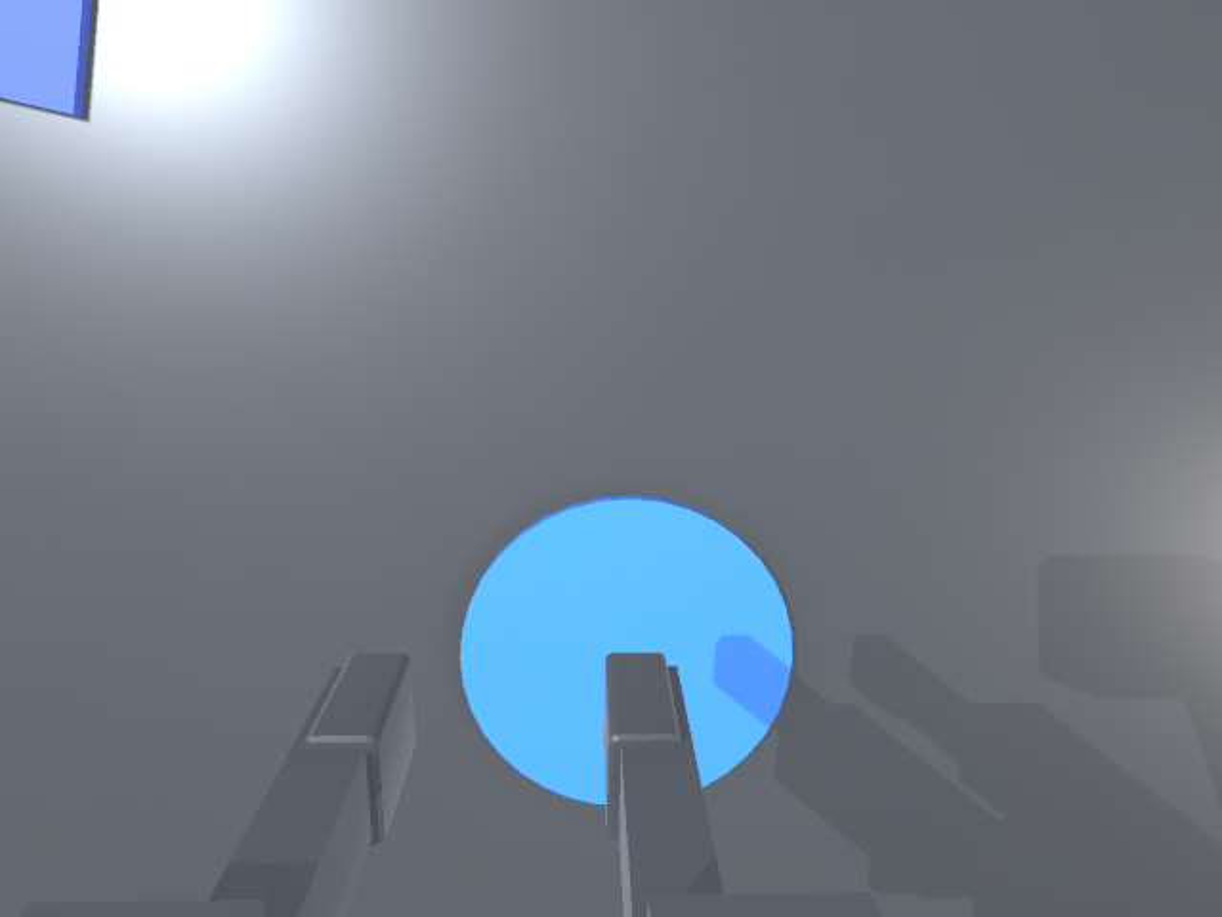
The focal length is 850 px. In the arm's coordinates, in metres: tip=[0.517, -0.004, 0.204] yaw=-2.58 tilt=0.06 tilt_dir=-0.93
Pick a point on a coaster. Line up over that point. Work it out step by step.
Coaster: pixel (611, 602)
Going straight down, the gripper lands at: (548, 480)
Offset right in the image: about 0.019 m
Offset up in the image: about -0.034 m
Image right, in the arm's axes = (cos(yaw), sin(yaw)) = (cos(-2.58), sin(-2.58)) = (-0.846, -0.533)
Image up, in the arm's axes = (-sin(yaw), cos(yaw)) = (0.533, -0.846)
Move = offset right * image right + offset up * image up = 0.019 * (-0.846, -0.533) + (-0.034) * (0.533, -0.846) = (-0.034, 0.019) m
Target = tip + move = (0.517, -0.004) + (-0.034, 0.019) = (0.483, 0.015) m
Length of the move = sqrt((-0.034)^2 + 0.019^2) = 0.039 m
Already lined up (within 0.02 m)? 0.039 >= 0.02, so no
